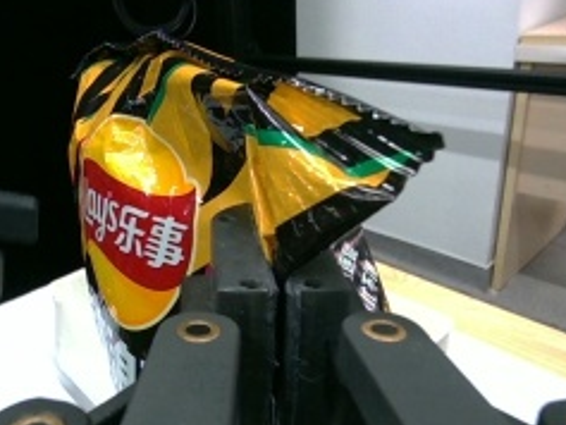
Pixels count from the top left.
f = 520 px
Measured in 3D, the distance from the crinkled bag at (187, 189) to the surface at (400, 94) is 5.2 feet.
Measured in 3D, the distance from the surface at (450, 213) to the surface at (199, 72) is 5.3 feet.
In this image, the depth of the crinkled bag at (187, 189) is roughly 0.4 feet.
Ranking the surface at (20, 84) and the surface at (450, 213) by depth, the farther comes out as the surface at (450, 213).
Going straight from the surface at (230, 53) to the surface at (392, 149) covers 5.1 feet.
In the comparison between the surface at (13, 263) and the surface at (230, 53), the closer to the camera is the surface at (13, 263).
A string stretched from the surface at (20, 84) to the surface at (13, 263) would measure 1.6 feet.
